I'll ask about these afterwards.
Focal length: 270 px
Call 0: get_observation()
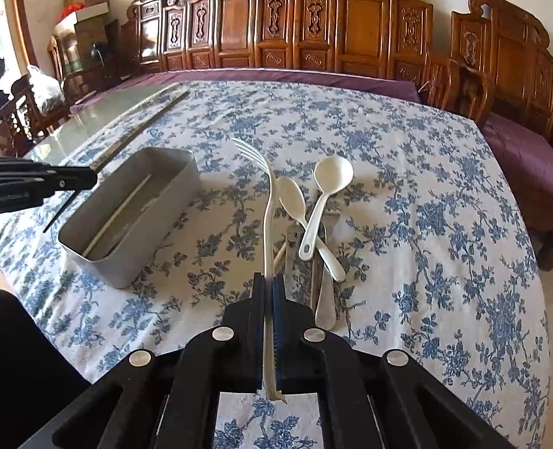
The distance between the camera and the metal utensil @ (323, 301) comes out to 24.8 cm.
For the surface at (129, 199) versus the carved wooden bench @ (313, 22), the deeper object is the carved wooden bench @ (313, 22).
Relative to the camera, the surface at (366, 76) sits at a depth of 111.3 cm.
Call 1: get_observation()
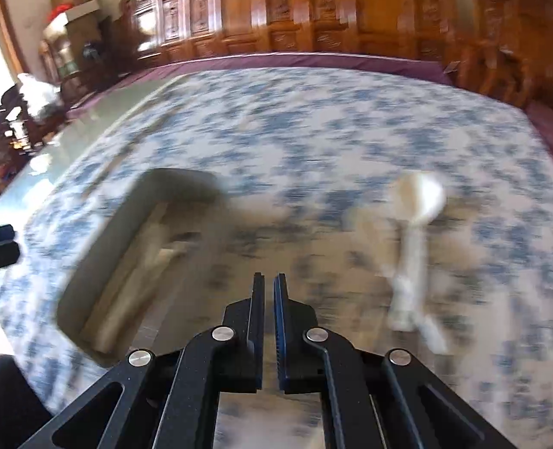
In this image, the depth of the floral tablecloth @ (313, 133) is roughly 37.9 cm.
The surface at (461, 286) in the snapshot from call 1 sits 20.1 cm from the camera.
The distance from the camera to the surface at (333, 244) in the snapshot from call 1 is 25.2 cm.
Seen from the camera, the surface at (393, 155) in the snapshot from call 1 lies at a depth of 32.7 cm.
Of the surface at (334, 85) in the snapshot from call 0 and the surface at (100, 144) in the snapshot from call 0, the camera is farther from the surface at (334, 85) in the snapshot from call 0.
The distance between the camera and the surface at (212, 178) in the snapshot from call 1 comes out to 26.6 cm.
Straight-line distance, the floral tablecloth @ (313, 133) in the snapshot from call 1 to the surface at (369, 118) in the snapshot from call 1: 10.7 cm.
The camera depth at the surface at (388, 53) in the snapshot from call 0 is 100.7 cm.
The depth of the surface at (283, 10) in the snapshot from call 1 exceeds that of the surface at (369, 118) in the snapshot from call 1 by 58.2 cm.
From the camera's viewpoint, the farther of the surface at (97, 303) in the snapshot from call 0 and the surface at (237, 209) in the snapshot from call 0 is the surface at (237, 209) in the snapshot from call 0.
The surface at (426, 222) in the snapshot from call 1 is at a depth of 25.1 cm.
